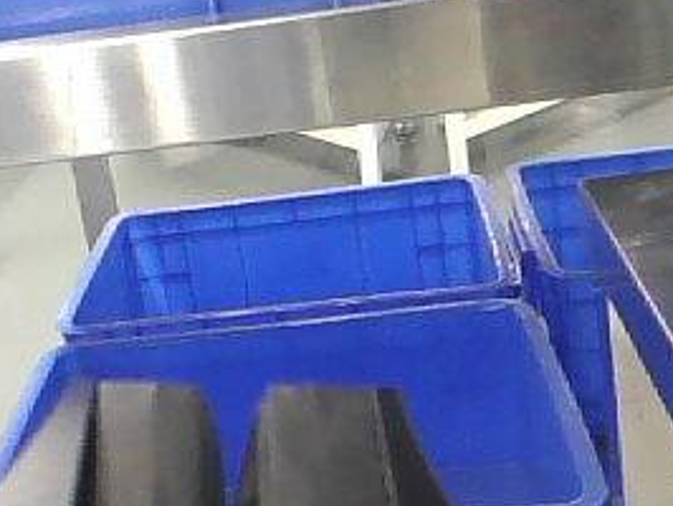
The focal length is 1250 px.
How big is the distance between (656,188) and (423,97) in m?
0.12

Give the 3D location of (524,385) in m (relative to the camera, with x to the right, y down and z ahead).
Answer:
(0.163, 0.115, 1.126)

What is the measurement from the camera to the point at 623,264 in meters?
0.55

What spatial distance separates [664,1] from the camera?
612 mm

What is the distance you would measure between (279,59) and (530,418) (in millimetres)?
591

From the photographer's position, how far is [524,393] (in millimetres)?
1127

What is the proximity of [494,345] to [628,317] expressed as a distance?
0.62 m

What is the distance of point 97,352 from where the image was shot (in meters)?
1.10

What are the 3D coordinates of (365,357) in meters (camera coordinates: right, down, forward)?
(0.027, 0.096, 1.166)

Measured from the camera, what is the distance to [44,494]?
0.308ft

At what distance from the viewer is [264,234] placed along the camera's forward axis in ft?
4.77

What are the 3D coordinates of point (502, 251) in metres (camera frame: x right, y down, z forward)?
(0.163, -0.002, 1.273)

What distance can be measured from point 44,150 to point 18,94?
0.03 meters

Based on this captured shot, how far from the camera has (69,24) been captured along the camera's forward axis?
652mm

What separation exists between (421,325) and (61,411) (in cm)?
106.0

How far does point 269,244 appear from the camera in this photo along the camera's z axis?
4.784 feet

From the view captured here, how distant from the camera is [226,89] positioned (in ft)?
2.06
